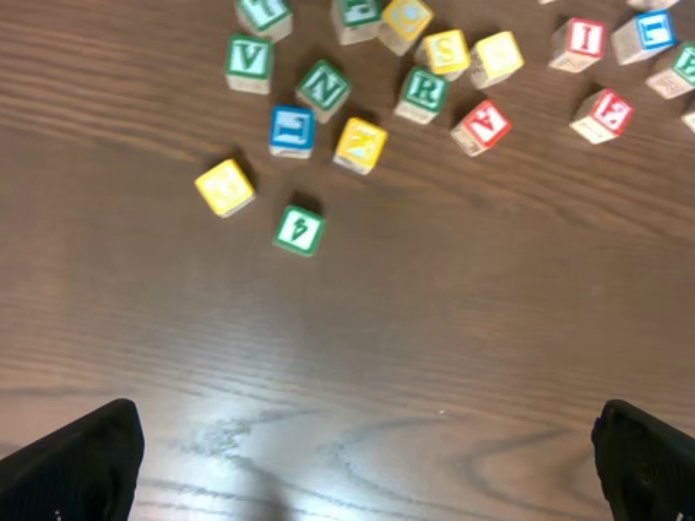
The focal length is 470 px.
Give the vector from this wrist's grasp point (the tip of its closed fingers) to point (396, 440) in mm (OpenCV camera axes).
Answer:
(38, 116, 292)

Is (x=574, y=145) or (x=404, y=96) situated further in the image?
(x=574, y=145)

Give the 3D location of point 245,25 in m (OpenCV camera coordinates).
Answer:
(-0.076, -0.176, 0.353)

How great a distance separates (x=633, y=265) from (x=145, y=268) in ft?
1.360

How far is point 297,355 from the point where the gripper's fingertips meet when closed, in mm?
289

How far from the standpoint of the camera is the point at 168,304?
366 millimetres

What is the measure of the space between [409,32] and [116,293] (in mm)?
298

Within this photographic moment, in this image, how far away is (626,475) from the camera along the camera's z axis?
0.083 meters

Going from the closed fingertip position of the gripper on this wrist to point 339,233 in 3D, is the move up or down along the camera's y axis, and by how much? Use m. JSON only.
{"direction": "up", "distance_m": 0.055}

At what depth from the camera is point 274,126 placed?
0.343 metres

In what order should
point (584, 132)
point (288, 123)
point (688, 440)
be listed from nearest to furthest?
point (688, 440)
point (288, 123)
point (584, 132)

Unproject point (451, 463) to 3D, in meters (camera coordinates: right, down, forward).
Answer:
(0.088, 0.172, 0.393)

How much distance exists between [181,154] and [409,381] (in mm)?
256

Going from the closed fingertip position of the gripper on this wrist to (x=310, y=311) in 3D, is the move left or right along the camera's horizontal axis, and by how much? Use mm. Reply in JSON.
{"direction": "left", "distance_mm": 32}

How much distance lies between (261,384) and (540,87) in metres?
0.344

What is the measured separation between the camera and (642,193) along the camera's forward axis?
0.413m

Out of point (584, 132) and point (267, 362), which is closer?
point (267, 362)

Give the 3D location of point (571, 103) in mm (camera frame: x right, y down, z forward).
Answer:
(197, -138, 405)

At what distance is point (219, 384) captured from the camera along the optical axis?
0.371m

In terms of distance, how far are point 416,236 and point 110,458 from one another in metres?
0.324

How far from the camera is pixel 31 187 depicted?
354mm

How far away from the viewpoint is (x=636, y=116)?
41.2cm

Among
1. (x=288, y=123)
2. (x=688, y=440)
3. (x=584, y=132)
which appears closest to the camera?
(x=688, y=440)

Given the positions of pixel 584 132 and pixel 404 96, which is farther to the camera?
pixel 584 132

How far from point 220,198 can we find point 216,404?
0.160 meters

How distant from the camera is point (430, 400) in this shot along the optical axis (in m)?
0.391

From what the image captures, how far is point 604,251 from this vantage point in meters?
0.409
